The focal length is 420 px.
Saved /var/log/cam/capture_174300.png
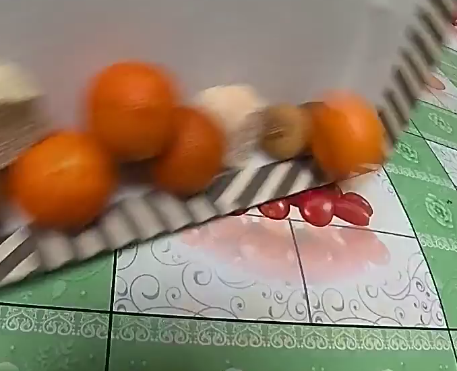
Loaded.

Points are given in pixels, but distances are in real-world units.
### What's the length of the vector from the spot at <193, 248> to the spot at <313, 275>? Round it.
5 centimetres

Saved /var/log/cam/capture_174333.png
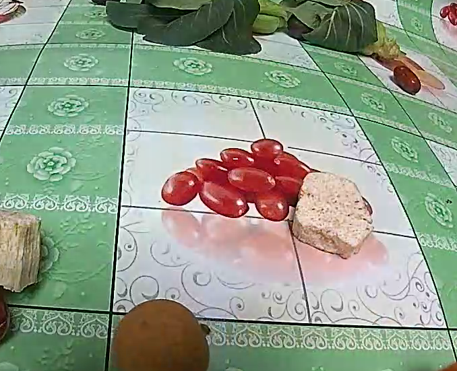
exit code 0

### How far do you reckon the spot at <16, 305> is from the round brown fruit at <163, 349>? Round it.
6 centimetres

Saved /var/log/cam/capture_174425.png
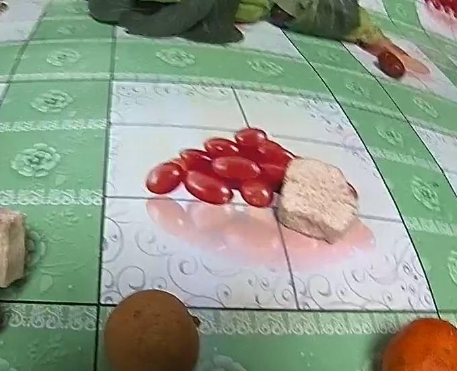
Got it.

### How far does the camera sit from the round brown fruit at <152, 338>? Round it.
10 centimetres

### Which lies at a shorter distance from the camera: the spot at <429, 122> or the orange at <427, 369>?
the orange at <427, 369>

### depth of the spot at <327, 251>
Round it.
16 centimetres

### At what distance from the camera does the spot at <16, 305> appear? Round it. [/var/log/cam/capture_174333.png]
12 centimetres

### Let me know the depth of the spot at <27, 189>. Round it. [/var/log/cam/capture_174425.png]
15 centimetres

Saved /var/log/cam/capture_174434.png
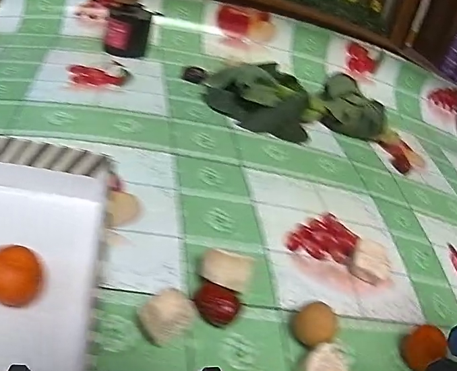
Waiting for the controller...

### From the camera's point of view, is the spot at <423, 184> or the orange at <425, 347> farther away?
the spot at <423, 184>

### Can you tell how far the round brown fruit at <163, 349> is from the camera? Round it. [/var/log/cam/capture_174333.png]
10 centimetres

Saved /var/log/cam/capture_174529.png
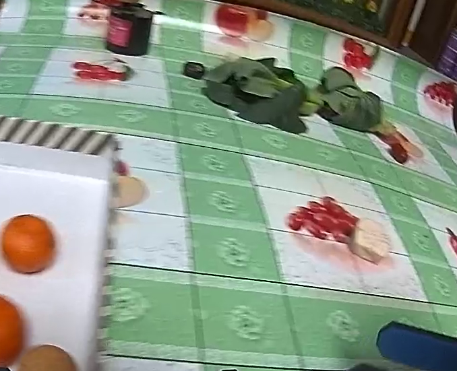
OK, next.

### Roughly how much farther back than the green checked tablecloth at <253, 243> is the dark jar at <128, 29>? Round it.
20 centimetres

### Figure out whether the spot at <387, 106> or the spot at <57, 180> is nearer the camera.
the spot at <57, 180>

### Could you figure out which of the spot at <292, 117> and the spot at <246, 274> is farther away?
the spot at <292, 117>

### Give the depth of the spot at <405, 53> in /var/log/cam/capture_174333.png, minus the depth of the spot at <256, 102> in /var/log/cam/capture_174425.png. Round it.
19 centimetres

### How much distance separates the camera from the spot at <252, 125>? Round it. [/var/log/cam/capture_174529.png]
42 centimetres

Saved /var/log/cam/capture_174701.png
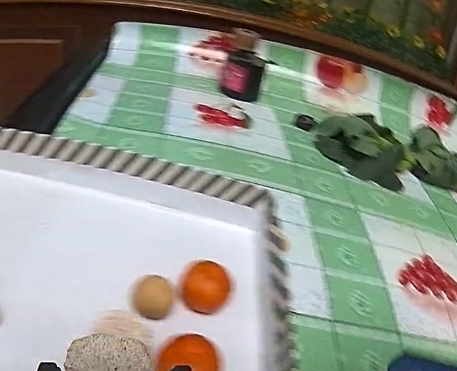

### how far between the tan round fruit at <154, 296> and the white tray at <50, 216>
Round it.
10 centimetres

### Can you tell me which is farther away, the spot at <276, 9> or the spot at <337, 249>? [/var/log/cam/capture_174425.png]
the spot at <276, 9>

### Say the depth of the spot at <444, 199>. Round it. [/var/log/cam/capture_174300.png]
22 centimetres

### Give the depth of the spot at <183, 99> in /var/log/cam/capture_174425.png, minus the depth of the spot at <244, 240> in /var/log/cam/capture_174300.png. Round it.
6 centimetres

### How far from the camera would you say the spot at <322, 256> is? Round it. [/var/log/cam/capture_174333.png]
16 centimetres

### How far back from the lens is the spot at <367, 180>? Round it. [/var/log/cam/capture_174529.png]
41 centimetres

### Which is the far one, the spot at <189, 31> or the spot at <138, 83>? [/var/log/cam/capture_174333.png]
the spot at <189, 31>

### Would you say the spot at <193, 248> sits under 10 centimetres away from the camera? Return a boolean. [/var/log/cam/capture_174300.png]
false

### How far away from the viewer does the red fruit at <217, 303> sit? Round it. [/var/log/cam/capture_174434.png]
22 centimetres

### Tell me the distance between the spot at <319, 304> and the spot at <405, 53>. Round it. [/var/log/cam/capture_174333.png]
39 centimetres

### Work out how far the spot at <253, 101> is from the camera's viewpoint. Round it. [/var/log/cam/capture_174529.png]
45 centimetres

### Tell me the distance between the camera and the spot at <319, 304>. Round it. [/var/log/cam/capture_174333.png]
14 centimetres

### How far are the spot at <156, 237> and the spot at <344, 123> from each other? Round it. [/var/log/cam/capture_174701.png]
32 centimetres

